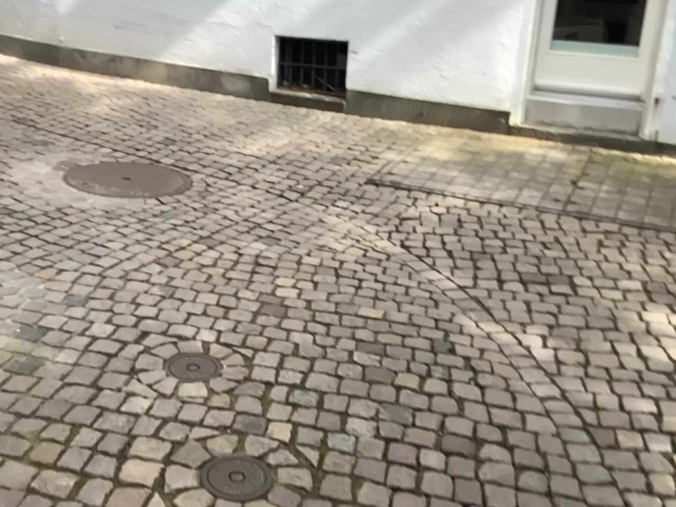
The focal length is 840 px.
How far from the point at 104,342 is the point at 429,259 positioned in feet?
5.62

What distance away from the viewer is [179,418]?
2.51 m

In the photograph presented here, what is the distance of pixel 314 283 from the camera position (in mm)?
3643

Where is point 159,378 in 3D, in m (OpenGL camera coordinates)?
(-0.58, -0.41, -2.71)

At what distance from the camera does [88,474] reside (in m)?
2.21

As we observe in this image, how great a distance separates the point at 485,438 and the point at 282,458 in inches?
25.4

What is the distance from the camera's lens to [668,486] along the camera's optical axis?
2485 mm

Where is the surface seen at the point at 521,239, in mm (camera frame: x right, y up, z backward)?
(917, 70, -4331)

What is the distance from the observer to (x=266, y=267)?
3741 mm

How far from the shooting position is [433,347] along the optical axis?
3.18 meters

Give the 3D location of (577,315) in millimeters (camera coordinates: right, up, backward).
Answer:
(972, -251, -3544)

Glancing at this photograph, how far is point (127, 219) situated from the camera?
413 centimetres

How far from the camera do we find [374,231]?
14.2 ft

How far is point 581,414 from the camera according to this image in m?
2.81
